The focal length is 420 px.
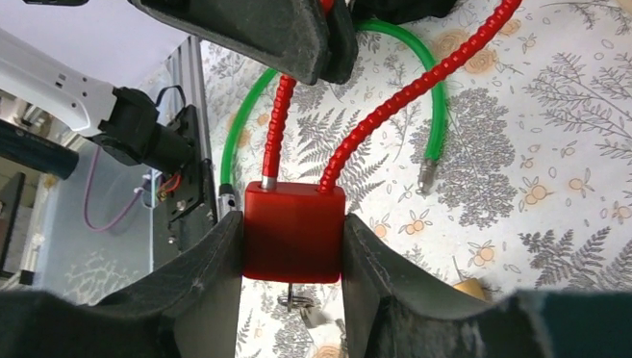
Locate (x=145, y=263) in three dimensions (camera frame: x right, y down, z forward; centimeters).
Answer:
(-24.4, 12.0, 58.4)

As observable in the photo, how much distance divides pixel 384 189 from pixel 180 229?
30.5 cm

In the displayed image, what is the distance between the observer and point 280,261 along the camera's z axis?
5.40 inches

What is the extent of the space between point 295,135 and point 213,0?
36.5 cm

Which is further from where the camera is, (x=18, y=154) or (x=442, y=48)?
(x=18, y=154)

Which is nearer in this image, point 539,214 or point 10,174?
point 539,214

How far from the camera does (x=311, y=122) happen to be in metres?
0.49

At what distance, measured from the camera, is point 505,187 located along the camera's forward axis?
333 mm

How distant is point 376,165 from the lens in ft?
1.36

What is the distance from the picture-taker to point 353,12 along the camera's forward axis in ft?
1.55

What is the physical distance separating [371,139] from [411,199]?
0.09 m

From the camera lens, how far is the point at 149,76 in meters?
0.83

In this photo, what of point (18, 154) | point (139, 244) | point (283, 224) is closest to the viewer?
point (283, 224)

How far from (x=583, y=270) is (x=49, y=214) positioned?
3.163ft

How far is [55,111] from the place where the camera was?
47.1cm

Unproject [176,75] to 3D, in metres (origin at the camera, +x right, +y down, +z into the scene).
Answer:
(-0.262, -0.194, 0.762)

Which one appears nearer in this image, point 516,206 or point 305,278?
point 305,278

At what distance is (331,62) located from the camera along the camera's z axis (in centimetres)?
11.9

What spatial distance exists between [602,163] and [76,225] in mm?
818

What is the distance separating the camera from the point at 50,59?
0.46 m

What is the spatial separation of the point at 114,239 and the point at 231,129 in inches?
11.34

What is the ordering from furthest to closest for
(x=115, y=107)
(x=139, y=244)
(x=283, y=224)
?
1. (x=139, y=244)
2. (x=115, y=107)
3. (x=283, y=224)

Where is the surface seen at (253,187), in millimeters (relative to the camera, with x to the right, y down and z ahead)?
(-21, 3, 137)
